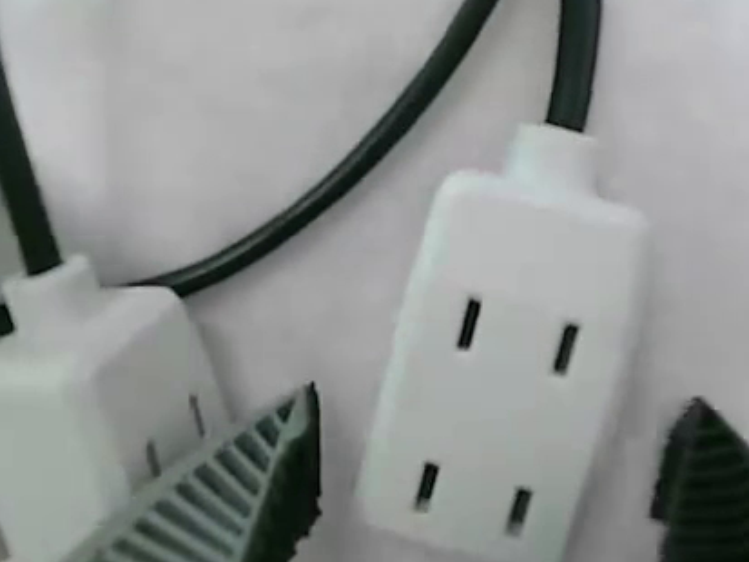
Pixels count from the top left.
Q1. The white outlet socket less wide than 4.2 centimetres?
A1. yep

Q2. How long is the white outlet socket, measured along its longest visible side?
A2. I make the white outlet socket about 5.4 centimetres.

